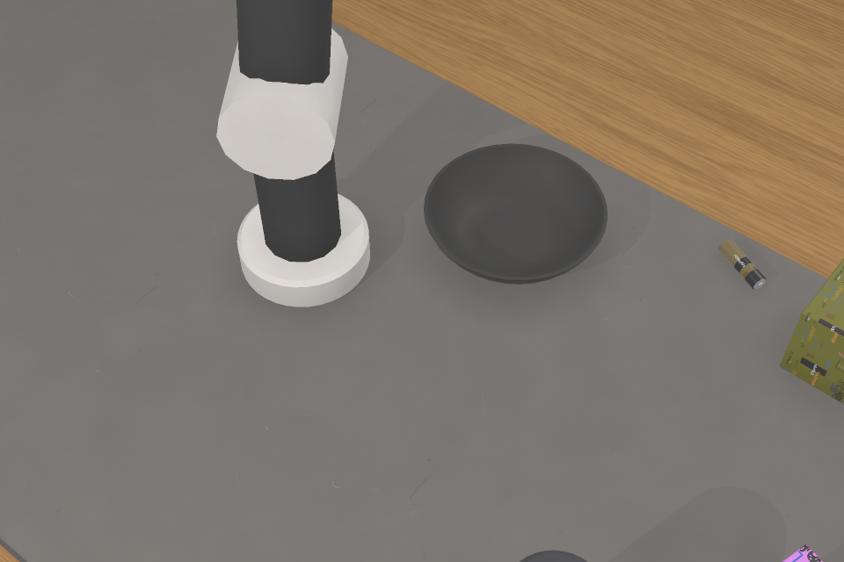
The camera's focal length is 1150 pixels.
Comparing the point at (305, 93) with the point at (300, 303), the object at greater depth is the point at (300, 303).
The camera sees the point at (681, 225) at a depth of one hundred four centimetres.
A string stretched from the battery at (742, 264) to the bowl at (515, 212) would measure twenty centimetres.
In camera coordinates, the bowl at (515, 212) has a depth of one hundred four centimetres.
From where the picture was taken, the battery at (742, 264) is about ninety-nine centimetres away.
